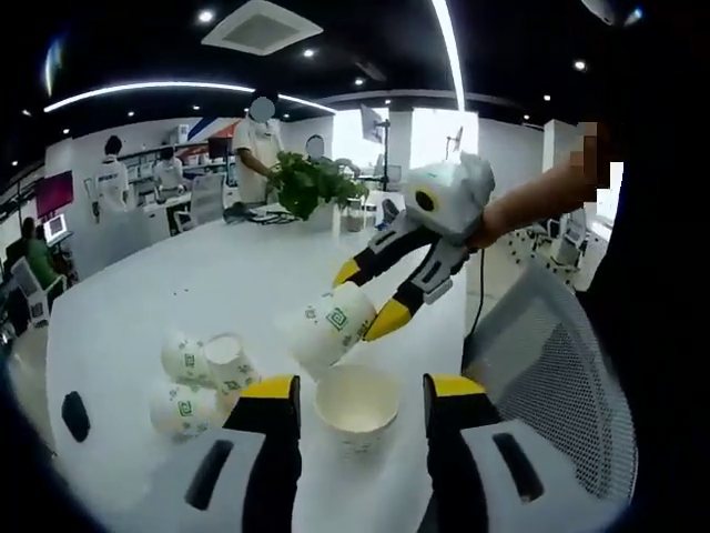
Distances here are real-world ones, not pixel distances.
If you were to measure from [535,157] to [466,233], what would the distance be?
232.60 inches

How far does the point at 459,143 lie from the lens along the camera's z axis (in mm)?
2559

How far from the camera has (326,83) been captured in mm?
4046

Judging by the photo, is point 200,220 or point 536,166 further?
point 536,166

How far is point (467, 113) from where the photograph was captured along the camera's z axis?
4274mm

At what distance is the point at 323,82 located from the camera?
13.095 feet

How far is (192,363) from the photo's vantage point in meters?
0.229

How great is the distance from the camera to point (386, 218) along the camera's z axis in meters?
0.891

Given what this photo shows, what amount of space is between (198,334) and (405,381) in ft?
1.183

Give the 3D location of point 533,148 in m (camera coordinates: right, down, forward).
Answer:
(4.004, -2.743, 3.817)

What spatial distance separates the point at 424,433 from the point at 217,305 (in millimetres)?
443

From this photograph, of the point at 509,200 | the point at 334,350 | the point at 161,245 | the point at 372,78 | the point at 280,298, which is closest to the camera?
the point at 334,350

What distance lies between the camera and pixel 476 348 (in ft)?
1.134

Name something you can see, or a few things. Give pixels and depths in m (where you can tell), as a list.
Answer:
- upright cup (357, 406)
- white table (144, 289)
- paper cup (325, 330): 0.190 m

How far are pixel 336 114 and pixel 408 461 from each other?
6.600 meters

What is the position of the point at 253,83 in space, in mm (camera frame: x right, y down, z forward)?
(-2145, -3677, 3287)

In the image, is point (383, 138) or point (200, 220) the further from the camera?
point (383, 138)

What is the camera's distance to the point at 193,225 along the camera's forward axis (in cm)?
187.2
